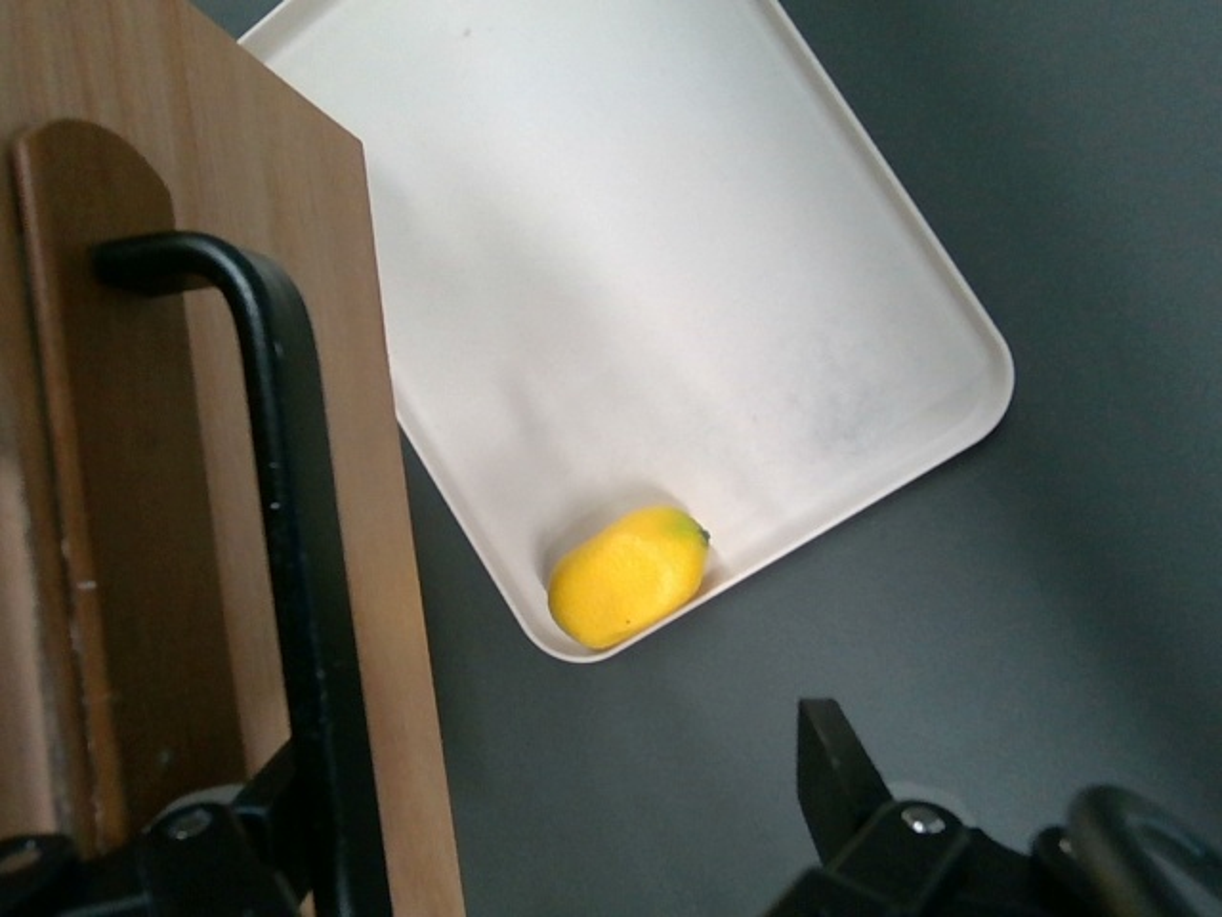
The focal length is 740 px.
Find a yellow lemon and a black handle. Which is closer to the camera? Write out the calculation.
Yellow lemon: at (631, 577), depth ≈ 32.9 cm
Black handle: at (285, 497), depth ≈ 11.5 cm
Compare the depths: 11.5 < 32.9
Closer to the camera: black handle
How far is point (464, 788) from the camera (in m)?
0.400
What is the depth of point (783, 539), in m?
0.359
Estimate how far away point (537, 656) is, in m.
0.388
